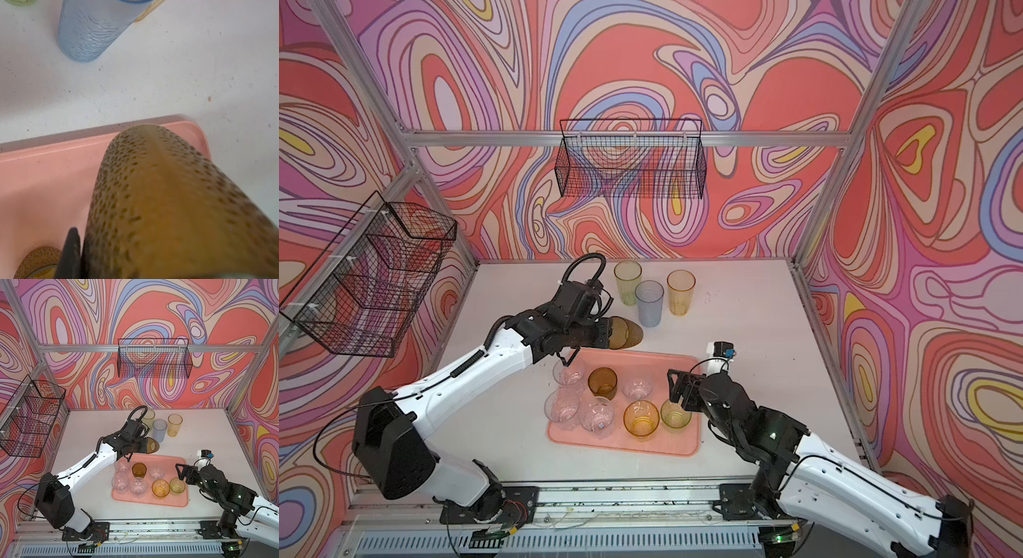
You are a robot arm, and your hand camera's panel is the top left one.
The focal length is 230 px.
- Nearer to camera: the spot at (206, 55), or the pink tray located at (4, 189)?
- The pink tray located at (4, 189)
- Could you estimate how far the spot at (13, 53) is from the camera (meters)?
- 0.244m
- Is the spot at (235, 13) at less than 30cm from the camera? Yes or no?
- No
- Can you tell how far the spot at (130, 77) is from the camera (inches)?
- 12.7in
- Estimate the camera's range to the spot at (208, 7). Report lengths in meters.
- 0.411m
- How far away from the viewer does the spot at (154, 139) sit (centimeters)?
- 10.7cm
